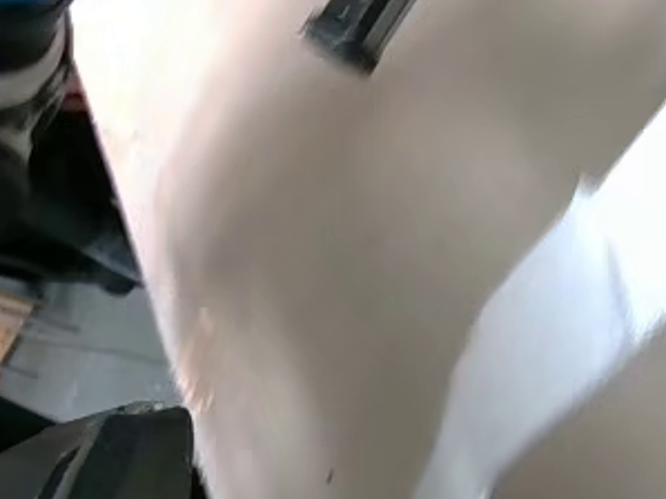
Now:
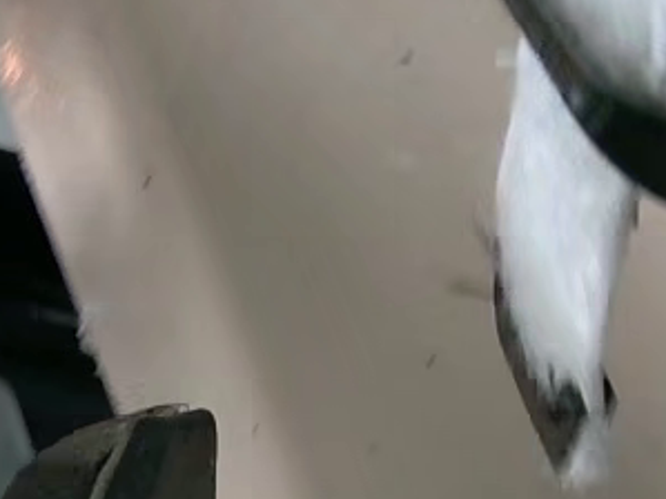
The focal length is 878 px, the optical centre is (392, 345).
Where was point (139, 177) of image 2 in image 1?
[323, 469]
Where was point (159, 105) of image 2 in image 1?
[349, 394]
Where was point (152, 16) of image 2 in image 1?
[344, 307]
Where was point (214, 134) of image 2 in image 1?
[413, 420]
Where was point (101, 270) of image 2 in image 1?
out of view
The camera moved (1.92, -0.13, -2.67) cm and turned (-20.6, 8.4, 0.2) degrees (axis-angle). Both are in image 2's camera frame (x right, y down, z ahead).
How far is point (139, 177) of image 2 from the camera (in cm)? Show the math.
Match in image 1: (323, 469)
Lens distortion: small
Without the rotation = (323, 469) rotated by (20.6, -8.4, -0.2) degrees = (187, 148)
Disparity in x = 187 − 139 = 48 px
Pixels from centre = 187 − 392 = -205 px
Depth = (focal length × move right − pixels from centre × move ahead) ÷ disparity = (878 × 1.92 − (-205) × (-2.67)) ÷ 48 = (1685.76 − 547.35) ÷ 48 = 1138.41 ÷ 48 = 23.7 cm
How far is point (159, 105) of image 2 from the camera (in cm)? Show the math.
Match in image 1: (349, 394)
Lens distortion: small
Without the rotation = (349, 394) rotated by (20.6, -8.4, -0.2) degrees = (211, 67)
Disparity in x = 211 − 159 = 52 px
Pixels from centre = 211 − 392 = -181 px
Depth = (focal length × move right − pixels from centre × move ahead) ÷ disparity = (878 × 1.92 − (-181) × (-2.67)) ÷ 52 = (1685.76 − 483.27) ÷ 52 = 1202.49 ÷ 52 = 23.1 cm
